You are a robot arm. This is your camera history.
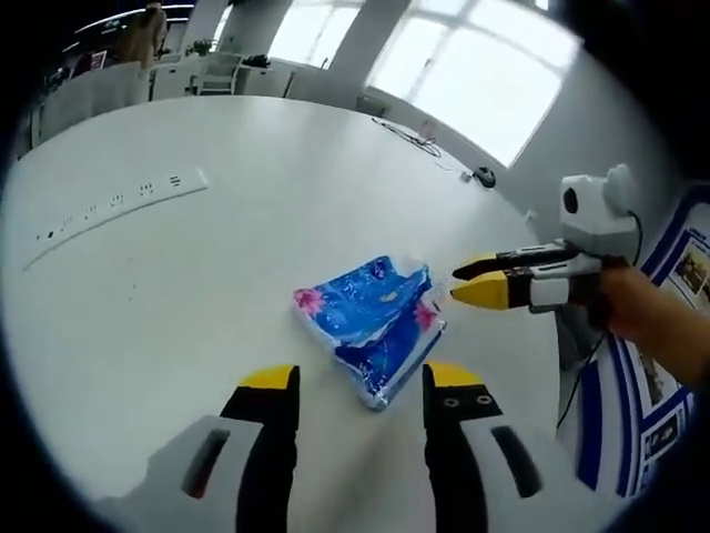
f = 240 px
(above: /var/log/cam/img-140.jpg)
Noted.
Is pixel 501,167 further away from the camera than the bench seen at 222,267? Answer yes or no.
yes
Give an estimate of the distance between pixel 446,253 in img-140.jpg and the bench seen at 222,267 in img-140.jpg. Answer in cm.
31.3
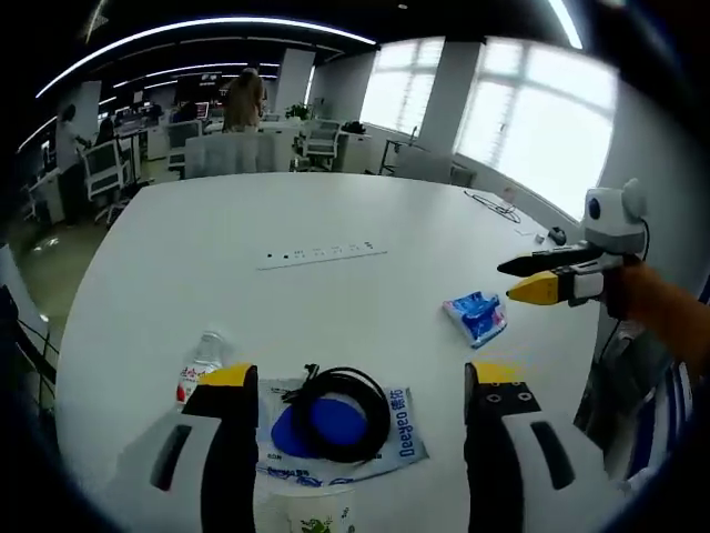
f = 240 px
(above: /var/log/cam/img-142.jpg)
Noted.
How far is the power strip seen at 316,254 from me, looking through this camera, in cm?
47.5
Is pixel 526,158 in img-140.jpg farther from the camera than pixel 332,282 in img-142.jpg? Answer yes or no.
yes
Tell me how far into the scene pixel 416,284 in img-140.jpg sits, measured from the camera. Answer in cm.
21.0
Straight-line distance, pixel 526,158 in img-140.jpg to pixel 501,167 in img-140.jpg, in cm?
25.1
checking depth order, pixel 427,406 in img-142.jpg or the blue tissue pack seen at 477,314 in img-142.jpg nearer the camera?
pixel 427,406 in img-142.jpg
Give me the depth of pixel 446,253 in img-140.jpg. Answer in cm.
35.5
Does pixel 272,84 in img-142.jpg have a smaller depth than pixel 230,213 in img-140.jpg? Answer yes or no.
no
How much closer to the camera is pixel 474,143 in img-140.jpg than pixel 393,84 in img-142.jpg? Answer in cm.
138.5
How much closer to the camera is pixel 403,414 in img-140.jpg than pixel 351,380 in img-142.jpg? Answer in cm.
10.1
